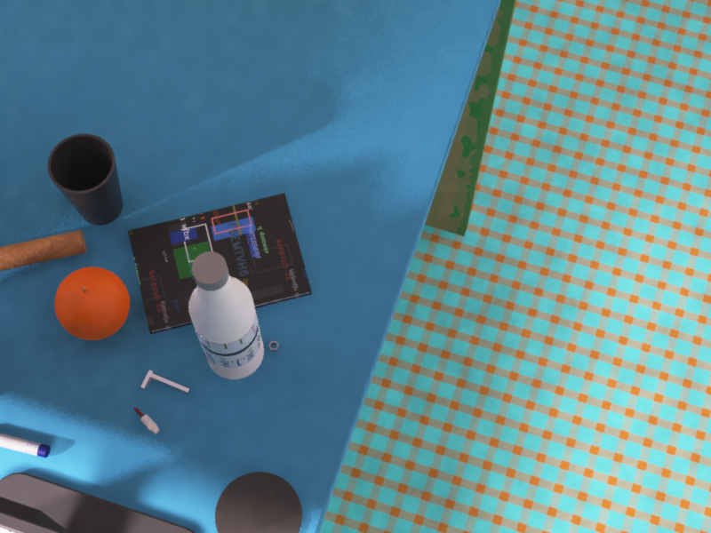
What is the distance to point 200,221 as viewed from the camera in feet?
4.16

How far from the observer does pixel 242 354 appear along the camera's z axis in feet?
3.75

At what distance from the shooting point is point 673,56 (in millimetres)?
2355

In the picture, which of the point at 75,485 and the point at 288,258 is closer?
the point at 75,485

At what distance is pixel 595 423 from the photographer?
2071mm

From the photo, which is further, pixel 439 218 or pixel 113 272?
pixel 439 218

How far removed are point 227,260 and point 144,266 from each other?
0.09 metres

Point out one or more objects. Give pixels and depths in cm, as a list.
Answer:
- bottle [225, 319]: 106.6 cm
- book [229, 233]: 126.2 cm

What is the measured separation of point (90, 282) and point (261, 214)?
202 millimetres

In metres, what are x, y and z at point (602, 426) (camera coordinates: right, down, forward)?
(0.433, 0.282, 2.069)

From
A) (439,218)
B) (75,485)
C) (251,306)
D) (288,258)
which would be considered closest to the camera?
(251,306)

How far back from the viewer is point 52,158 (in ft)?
3.92

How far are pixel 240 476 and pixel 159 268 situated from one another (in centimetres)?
23.9

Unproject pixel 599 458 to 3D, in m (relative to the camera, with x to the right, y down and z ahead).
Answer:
(0.424, 0.334, 2.047)

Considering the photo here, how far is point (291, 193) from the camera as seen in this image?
1.29m

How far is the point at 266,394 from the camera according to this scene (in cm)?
120.3

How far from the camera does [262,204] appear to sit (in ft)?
4.18

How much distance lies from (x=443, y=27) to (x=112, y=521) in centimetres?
66.5
